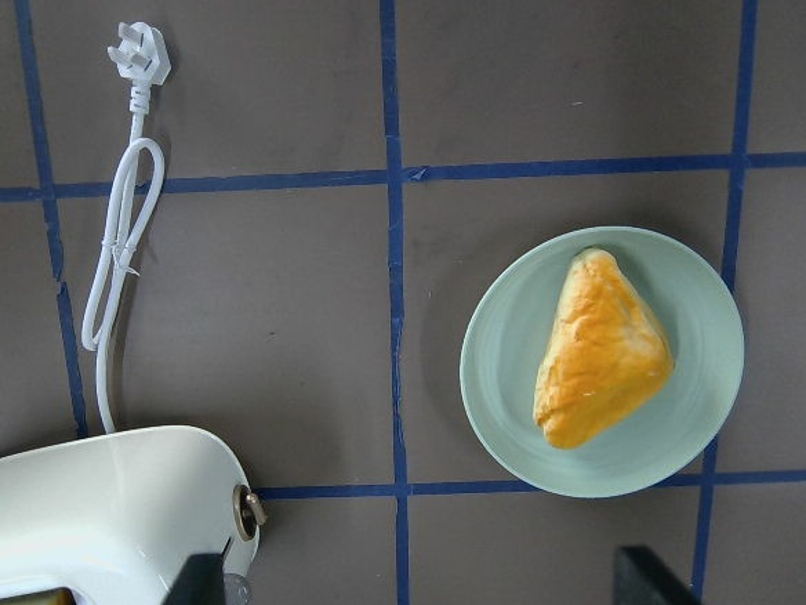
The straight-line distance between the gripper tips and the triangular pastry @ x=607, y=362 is 300 millimetres.
